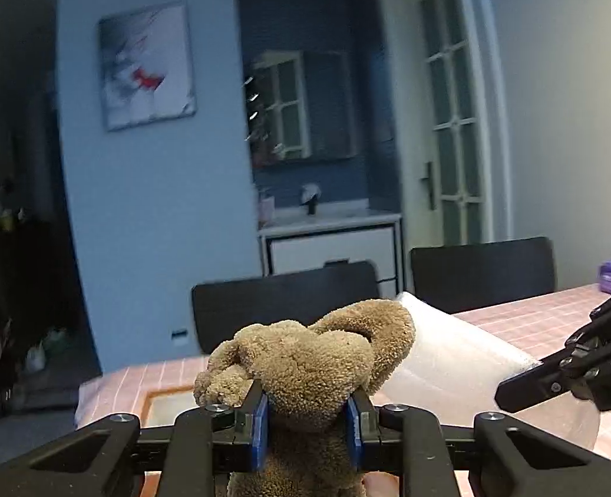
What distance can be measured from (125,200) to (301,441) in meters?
2.028

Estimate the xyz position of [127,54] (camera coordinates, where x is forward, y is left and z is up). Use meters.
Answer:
(1.832, 0.838, 0.931)

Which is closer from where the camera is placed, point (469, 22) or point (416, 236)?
point (469, 22)

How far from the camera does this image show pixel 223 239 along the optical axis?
81.77 inches

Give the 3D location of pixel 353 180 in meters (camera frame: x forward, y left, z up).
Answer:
(2.756, -0.302, 0.429)

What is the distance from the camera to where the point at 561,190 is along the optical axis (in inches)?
46.58

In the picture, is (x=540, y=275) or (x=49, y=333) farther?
(x=49, y=333)

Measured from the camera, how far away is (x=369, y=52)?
7.787ft

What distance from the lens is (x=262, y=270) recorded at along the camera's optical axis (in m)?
2.158

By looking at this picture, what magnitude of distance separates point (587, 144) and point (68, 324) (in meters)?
3.638

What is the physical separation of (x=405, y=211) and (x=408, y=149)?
32.6cm

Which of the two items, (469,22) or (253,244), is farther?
(253,244)

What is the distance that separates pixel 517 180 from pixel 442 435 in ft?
4.950

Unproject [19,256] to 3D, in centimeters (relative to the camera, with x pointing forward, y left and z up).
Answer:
(272.2, 207.0, -1.8)

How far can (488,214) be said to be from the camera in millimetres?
1541

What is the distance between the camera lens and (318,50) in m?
2.569

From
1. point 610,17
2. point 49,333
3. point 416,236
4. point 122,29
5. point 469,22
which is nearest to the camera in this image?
point 610,17

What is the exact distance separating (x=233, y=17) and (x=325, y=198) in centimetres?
124.1

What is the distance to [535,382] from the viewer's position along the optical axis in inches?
6.77

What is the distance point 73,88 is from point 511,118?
1.894m

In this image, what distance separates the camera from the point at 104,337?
2.018m

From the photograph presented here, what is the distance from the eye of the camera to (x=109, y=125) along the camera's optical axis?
73.73 inches

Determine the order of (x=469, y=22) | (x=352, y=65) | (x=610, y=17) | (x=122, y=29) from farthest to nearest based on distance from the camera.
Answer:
(x=352, y=65) > (x=122, y=29) > (x=469, y=22) > (x=610, y=17)
